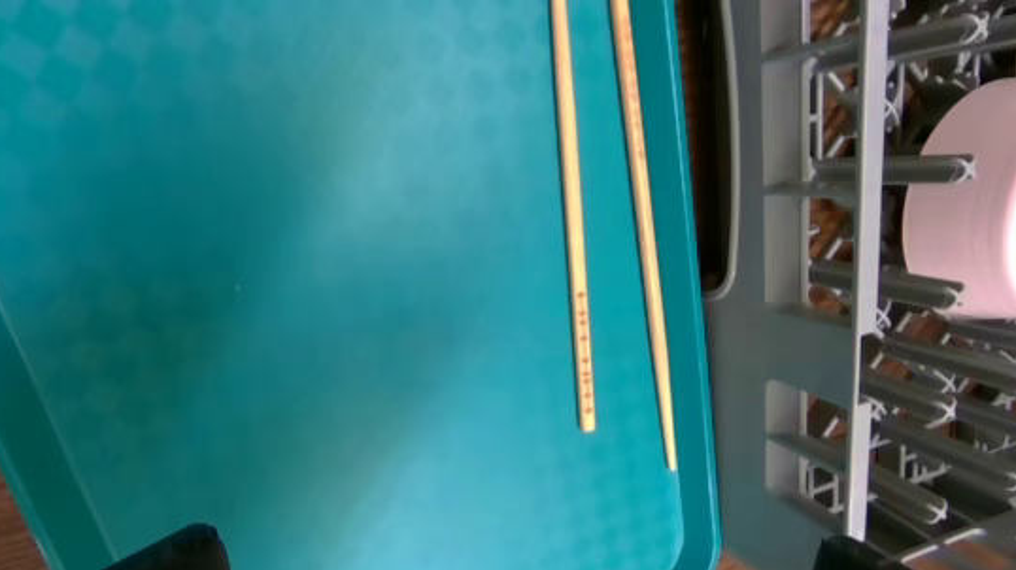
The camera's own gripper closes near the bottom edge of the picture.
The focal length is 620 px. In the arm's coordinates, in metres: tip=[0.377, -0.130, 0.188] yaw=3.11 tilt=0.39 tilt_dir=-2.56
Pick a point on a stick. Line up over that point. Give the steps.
Stick: pixel (563, 63)
Spot straight below the gripper: (379, 321)
Error right in the image: about 0.082 m
Error up in the image: about 0.111 m
Image right, in the arm's axes = (cos(yaw), sin(yaw)) = (cos(3.11), sin(3.11)) = (-1.000, 0.032)
Image up, in the arm's axes = (-sin(yaw), cos(yaw)) = (-0.032, -1.000)
Move = error right * image right + error up * image up = 0.082 * (-1.000, 0.032) + 0.111 * (-0.032, -1.000) = (-0.086, -0.108) m
Target = tip + move = (0.377, -0.130) + (-0.086, -0.108) = (0.291, -0.238) m
Distance to move = sqrt((-0.086)^2 + (-0.108)^2) = 0.138 m
Lined up already (within 0.02 m)? 0.138 >= 0.02, so no
